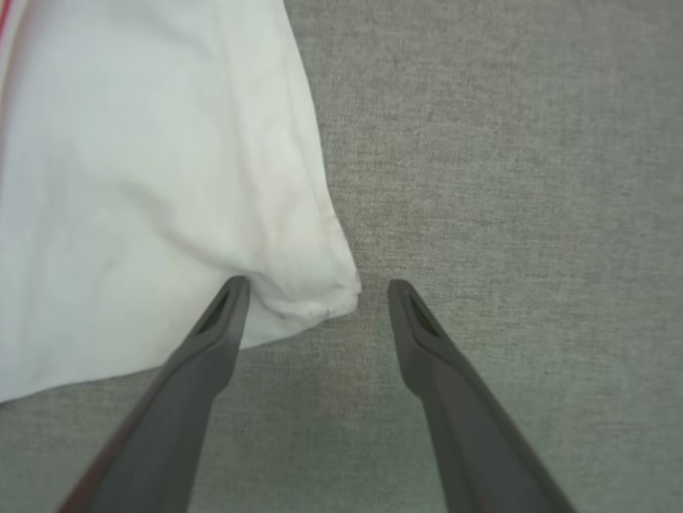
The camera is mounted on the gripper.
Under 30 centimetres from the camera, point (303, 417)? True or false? true
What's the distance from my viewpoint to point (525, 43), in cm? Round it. 12 centimetres, roughly.
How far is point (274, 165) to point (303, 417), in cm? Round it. Straight line: 8 centimetres.
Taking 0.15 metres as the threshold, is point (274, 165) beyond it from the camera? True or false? false
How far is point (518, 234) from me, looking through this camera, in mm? Around 116 millimetres.
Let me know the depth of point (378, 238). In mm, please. Somewhere near 108 millimetres.
